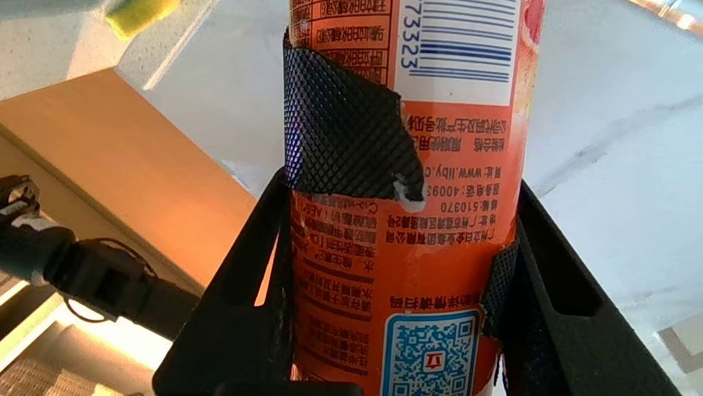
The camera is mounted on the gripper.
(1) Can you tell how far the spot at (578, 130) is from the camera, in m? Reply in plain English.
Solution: The camera is separated from the spot at (578, 130) by 0.497 m.
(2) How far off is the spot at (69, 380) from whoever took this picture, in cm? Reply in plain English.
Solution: The distance between the lens and the spot at (69, 380) is 115.6 cm.
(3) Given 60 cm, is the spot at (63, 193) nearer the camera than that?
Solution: no
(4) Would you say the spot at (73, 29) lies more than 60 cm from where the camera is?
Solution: no
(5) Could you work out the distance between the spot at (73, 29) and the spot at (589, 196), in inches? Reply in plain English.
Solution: The spot at (73, 29) and the spot at (589, 196) sit about 23.6 in from each other.
